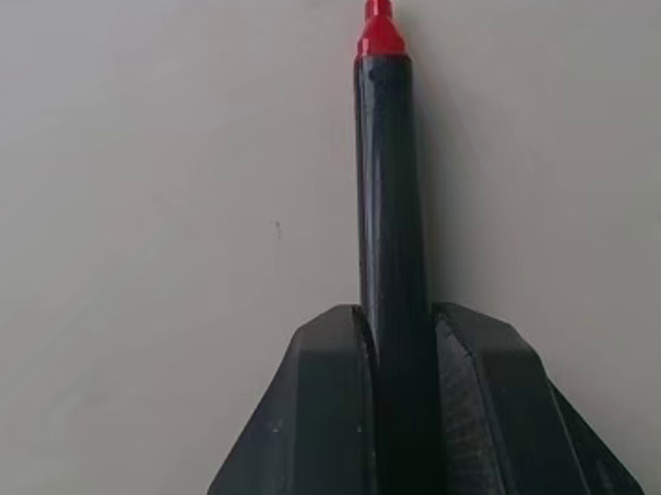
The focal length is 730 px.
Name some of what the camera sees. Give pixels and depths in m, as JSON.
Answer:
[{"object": "marker", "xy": [387, 195], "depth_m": 0.102}]

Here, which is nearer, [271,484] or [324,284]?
[271,484]

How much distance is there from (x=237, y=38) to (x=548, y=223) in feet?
0.204

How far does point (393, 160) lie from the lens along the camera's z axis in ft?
0.343

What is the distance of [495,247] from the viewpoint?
109 millimetres

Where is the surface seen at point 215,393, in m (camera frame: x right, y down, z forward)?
(-0.016, 0.020, 0.101)

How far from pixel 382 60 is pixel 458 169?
20 mm

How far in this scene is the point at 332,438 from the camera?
6.6 centimetres

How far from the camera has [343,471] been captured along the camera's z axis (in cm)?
6.3

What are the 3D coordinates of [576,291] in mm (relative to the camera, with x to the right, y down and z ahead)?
(36, 6, 105)

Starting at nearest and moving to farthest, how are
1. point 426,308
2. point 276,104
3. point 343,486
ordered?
point 343,486 → point 426,308 → point 276,104

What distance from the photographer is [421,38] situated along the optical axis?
125mm

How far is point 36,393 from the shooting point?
0.102m

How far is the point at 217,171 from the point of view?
11.7cm

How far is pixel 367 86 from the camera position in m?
0.110

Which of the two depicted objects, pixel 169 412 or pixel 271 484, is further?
pixel 169 412

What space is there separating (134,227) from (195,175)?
0.013 meters
